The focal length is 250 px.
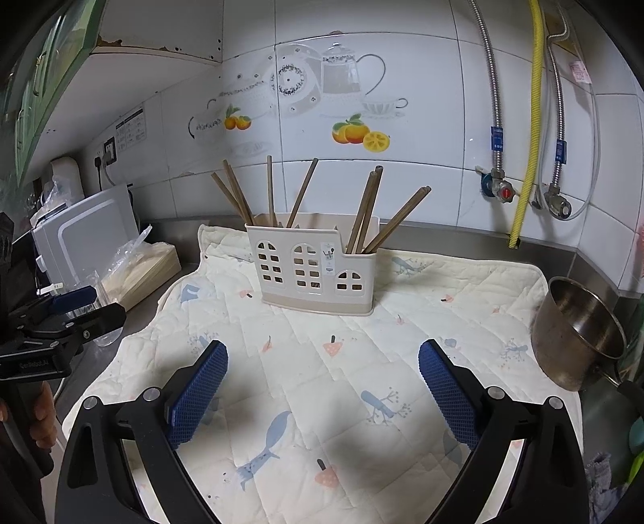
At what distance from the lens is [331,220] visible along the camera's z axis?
37.4 centimetres

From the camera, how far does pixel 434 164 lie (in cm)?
36.1

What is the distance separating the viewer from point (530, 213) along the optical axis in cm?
33.5

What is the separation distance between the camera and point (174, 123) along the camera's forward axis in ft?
1.42

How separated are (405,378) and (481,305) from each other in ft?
0.72

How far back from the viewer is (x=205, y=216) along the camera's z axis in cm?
53.6

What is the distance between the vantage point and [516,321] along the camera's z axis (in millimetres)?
325

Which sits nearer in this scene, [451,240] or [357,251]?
[357,251]

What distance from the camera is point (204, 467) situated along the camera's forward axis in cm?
17.4

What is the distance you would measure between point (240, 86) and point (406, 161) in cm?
35.3

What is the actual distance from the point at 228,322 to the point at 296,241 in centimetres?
17.5

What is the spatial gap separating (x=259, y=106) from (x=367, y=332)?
443 mm

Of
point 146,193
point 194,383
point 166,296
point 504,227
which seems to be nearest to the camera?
point 194,383

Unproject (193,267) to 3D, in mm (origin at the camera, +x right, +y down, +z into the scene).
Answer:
(-326, -18, 570)

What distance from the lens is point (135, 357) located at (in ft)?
0.96

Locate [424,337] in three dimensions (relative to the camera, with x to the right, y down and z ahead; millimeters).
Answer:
(149, 91, 330)

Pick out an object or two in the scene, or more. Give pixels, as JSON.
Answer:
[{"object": "steel pot", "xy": [580, 327]}]

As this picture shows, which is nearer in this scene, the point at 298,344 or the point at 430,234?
the point at 298,344
